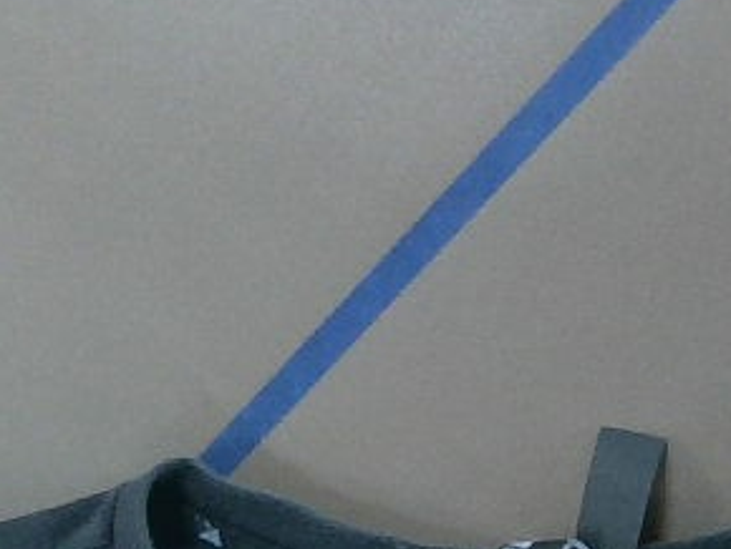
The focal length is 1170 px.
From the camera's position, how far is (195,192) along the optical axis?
12.64 inches

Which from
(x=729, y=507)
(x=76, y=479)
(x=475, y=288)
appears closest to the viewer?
(x=729, y=507)

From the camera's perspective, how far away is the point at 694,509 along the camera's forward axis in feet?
0.887

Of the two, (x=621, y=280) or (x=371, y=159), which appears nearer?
(x=621, y=280)

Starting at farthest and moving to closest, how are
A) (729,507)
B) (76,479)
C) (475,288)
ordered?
(76,479), (475,288), (729,507)

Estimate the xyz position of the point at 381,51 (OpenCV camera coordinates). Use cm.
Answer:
(0.4, -5.7, 30.7)

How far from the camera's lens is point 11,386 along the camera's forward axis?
1.091 ft

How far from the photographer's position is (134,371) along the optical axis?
0.322m

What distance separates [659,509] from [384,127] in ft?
0.391

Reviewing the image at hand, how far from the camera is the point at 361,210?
1.000ft

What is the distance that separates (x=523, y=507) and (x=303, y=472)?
2.30 inches

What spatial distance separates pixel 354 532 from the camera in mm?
294

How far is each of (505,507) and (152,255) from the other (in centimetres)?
11.8

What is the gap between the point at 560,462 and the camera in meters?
0.282

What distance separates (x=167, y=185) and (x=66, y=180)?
0.031 metres

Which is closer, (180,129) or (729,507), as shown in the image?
(729,507)

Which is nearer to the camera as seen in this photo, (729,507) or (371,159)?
(729,507)

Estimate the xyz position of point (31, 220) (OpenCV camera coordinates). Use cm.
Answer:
(-9.4, -1.5, 33.7)

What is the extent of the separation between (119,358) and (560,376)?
0.400 feet

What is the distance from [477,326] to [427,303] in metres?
0.015

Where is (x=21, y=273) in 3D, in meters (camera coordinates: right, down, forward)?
(-0.097, 0.000, 0.336)

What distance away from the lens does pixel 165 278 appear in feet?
1.056

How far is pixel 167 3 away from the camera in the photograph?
0.328m
